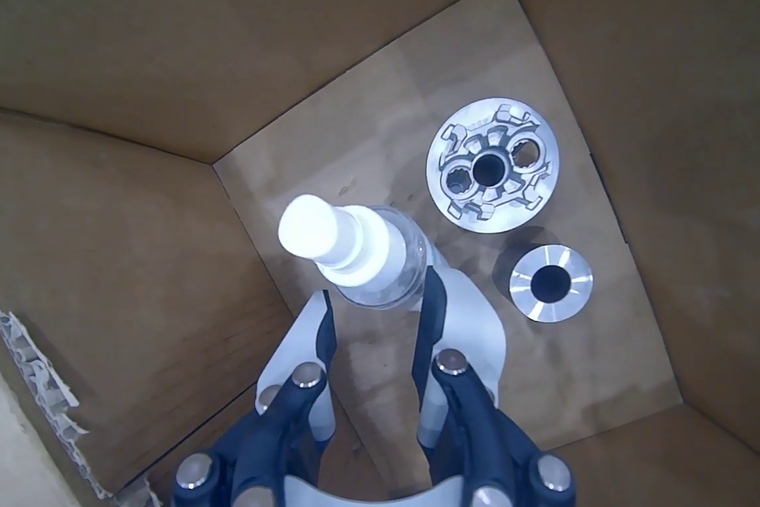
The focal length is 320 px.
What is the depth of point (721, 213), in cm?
11.2
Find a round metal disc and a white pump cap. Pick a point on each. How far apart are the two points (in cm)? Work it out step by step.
Round metal disc: at (493, 160), depth ≈ 14.6 cm
White pump cap: at (352, 245), depth ≈ 8.5 cm
Offset across the image ≈ 7.4 cm
Depth offset = 14.6 - 8.5 = 6.1 cm
Distance = sqrt(offset across the image^2 + depth offset^2) = sqrt(7.4^2 + 6.1^2) = 9.6 cm
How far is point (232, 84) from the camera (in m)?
0.159
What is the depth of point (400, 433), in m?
0.237
